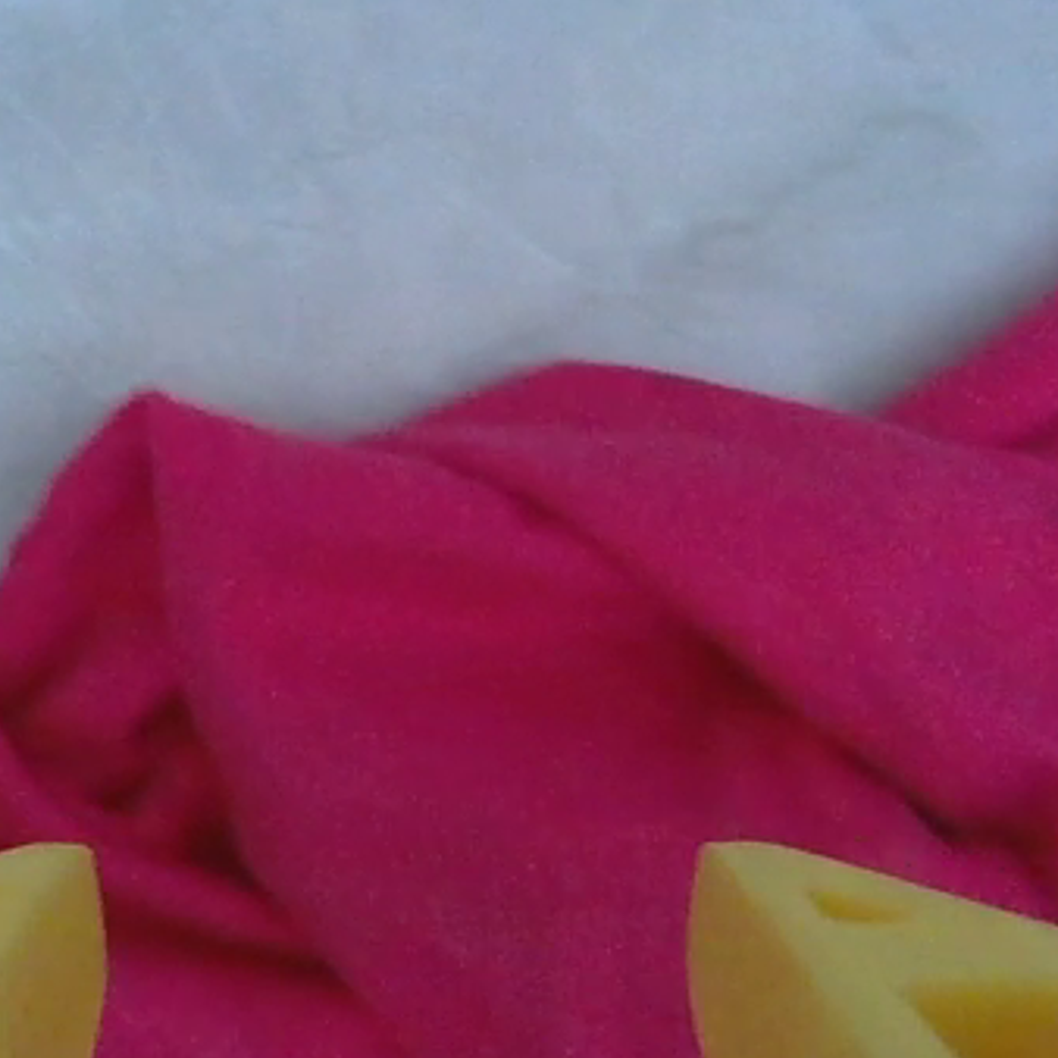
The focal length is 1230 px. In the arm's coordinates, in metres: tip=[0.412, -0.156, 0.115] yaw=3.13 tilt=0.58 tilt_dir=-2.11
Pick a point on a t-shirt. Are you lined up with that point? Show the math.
T-shirt: pixel (655, 662)
Spot straight below the gripper: (236, 748)
Gap right in the picture ≈ 0.058 m
Gap up in the picture ≈ 0.008 m
Picture right, in the arm's axes = (cos(yaw), sin(yaw)) = (cos(3.13), sin(3.13)) = (-1.000, 0.012)
Picture up, in the arm's axes = (-sin(yaw), cos(yaw)) = (-0.012, -1.000)
Move = gap right × picture right + gap up × picture up = 0.058 × (-1.000, 0.012) + 0.008 × (-0.012, -1.000) = (-0.058, -0.007) m
Target = tip + move = (0.412, -0.156) + (-0.058, -0.007) = (0.354, -0.163) m
Length of the move = √((-0.058)² + (-0.007)²) = 0.058 m
Lined up (within 0.02 m)? 0.058 ≥ 0.02, so no
